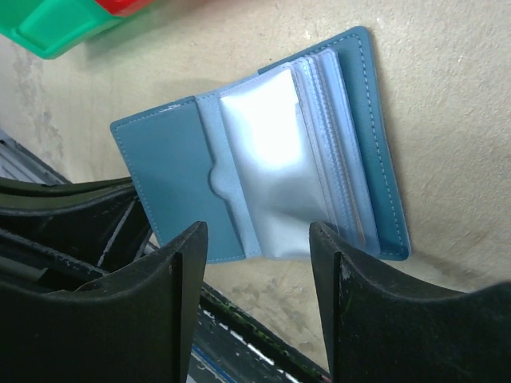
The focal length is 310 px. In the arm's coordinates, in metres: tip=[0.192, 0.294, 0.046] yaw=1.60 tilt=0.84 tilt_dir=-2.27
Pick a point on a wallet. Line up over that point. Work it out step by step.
Wallet: pixel (268, 155)
Going straight down, the gripper lands at: (282, 215)
Error right in the image ~ -0.008 m
Error up in the image ~ 0.032 m
Image right, in the arm's axes = (cos(yaw), sin(yaw)) = (cos(1.60), sin(1.60)) = (-0.029, 1.000)
Image up, in the arm's axes = (-sin(yaw), cos(yaw)) = (-1.000, -0.029)
Move = error right * image right + error up * image up = -0.008 * (-0.029, 1.000) + 0.032 * (-1.000, -0.029) = (-0.032, -0.009) m
Goal = tip + move = (0.192, 0.294) + (-0.032, -0.009) = (0.160, 0.285) m
Length of the move = sqrt((-0.032)**2 + (-0.009)**2) = 0.033 m
Lined up to begin with (within 0.02 m)? 0.033 >= 0.02, so no
